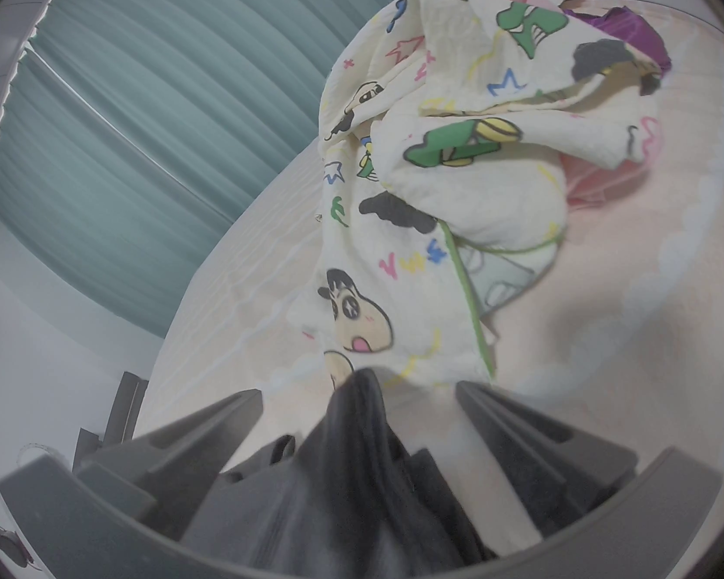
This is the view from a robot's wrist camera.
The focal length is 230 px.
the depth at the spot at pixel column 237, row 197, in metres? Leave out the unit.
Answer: 1.218
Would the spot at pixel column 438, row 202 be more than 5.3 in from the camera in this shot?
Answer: no
